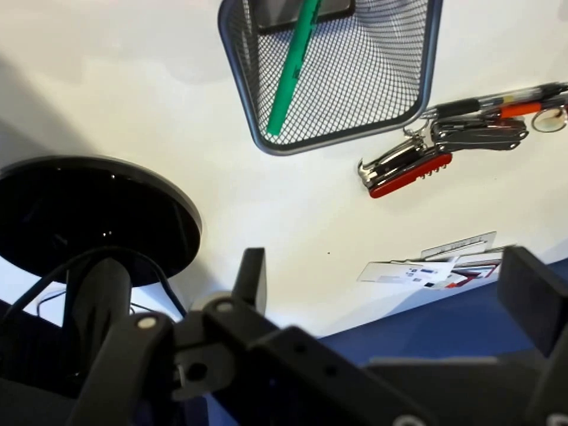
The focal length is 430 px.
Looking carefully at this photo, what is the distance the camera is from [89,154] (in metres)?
0.365

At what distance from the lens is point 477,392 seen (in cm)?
8.5

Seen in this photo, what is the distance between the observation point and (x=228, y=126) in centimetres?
36.6

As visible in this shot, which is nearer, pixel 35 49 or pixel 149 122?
pixel 35 49

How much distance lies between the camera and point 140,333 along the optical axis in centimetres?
10.5

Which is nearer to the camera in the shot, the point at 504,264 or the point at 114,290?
the point at 504,264

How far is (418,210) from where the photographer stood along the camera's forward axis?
20.06 inches

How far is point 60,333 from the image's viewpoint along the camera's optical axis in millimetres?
359

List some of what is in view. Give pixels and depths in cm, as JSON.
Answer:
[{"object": "green pen", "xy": [291, 74], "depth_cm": 24.6}, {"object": "basket", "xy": [333, 138], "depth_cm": 25.0}]

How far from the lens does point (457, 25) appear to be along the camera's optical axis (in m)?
0.325

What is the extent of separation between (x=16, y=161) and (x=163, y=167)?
112mm

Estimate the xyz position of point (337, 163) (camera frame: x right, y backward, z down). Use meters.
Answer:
(0.053, -0.424, -0.049)

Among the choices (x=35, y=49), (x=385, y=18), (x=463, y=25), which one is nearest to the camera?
(x=385, y=18)

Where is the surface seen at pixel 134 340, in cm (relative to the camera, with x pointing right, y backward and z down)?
(-3.5, -10.3, 3.0)

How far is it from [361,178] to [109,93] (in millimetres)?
244

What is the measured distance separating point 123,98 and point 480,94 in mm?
301

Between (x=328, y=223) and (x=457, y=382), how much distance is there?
413mm

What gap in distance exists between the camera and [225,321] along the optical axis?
110mm
